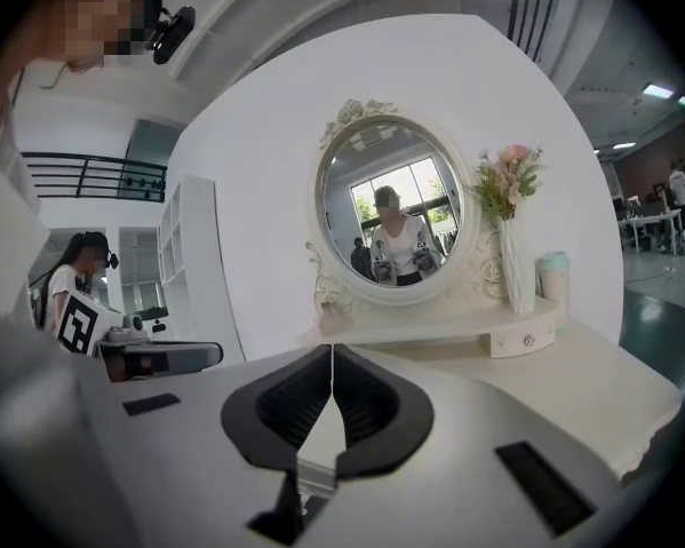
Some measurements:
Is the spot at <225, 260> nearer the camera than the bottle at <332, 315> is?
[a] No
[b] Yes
a
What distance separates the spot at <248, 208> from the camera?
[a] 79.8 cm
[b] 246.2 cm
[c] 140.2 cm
a
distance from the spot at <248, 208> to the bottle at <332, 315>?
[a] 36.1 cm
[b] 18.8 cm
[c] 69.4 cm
c
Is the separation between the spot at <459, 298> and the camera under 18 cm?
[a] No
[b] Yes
a
